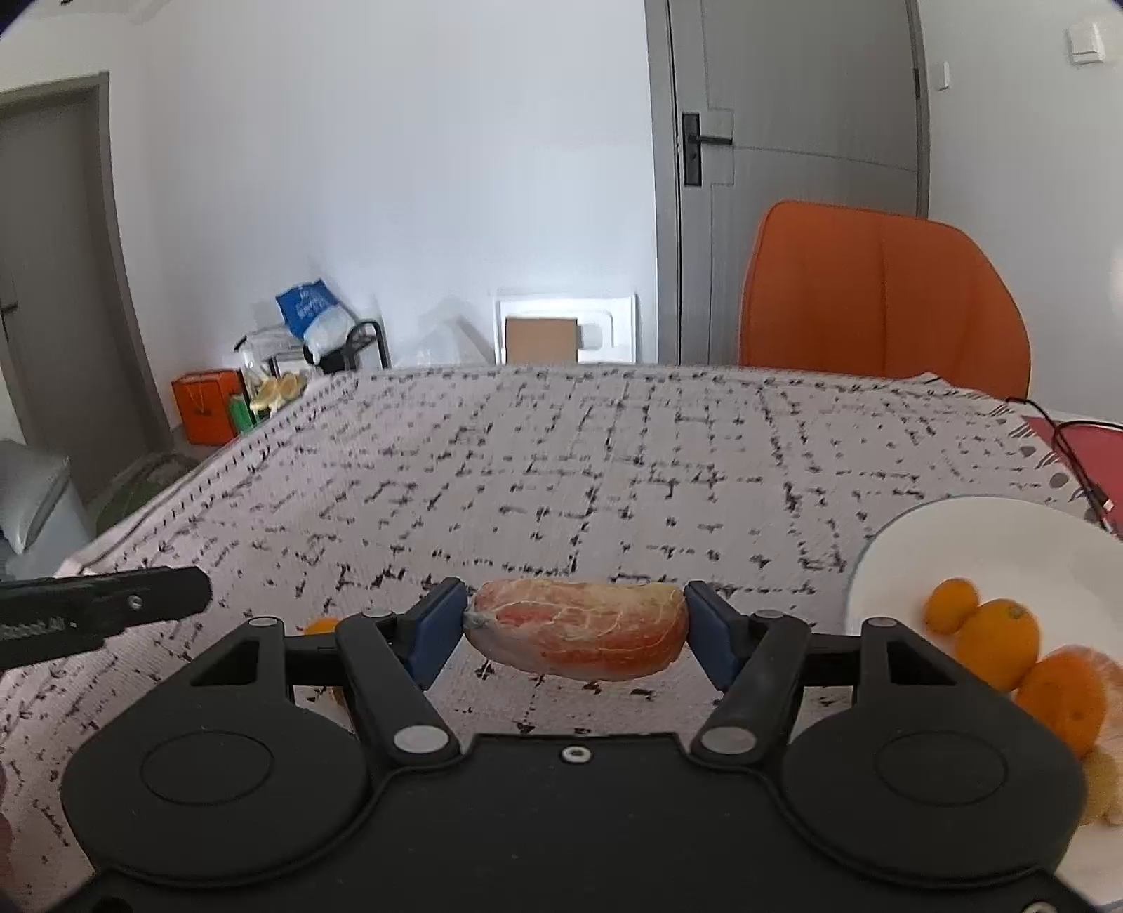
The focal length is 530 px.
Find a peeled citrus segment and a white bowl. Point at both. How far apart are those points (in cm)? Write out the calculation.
Peeled citrus segment: pixel (577, 629), depth ~ 11.2 cm
White bowl: pixel (913, 534), depth ~ 19.1 cm
Offset across the image ~ 14.5 cm
Depth offset = 19.1 - 11.2 = 7.9 cm
Distance = sqrt(offset across the image**2 + depth offset**2) = sqrt(14.5**2 + 7.9**2) = 16.5 cm
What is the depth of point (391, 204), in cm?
158.3
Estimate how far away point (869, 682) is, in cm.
6.5
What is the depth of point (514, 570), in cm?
24.0
